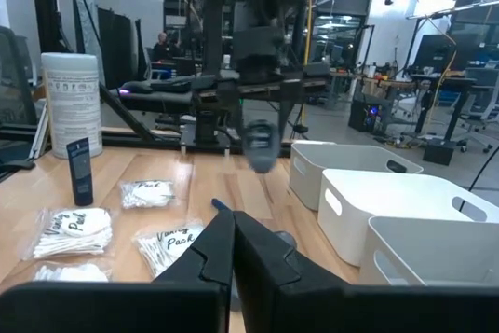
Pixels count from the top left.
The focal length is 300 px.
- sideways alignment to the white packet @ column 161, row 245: left by 6.6 centimeters
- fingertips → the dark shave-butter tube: 38.9 centimeters
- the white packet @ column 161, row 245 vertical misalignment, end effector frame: down by 15.3 centimeters
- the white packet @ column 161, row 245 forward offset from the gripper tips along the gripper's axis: 20.6 centimeters
